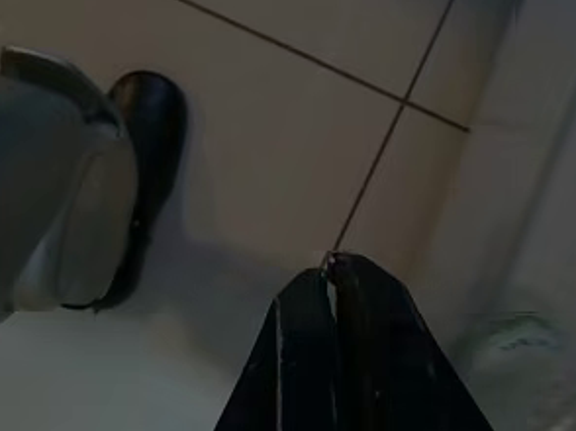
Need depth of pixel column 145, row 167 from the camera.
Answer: 25 inches
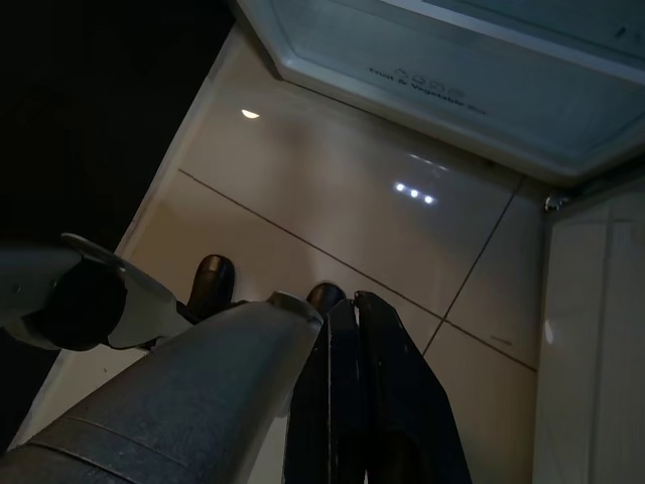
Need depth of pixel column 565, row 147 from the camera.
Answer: 21 inches
